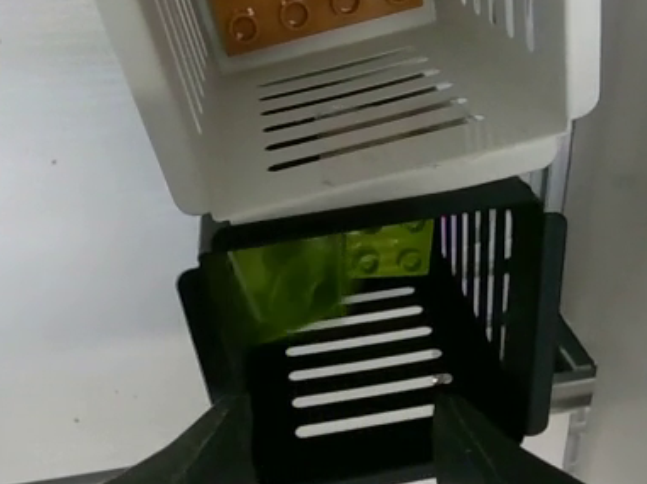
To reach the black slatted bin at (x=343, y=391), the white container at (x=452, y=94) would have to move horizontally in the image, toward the left.
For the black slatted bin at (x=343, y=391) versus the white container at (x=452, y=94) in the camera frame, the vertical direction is down.
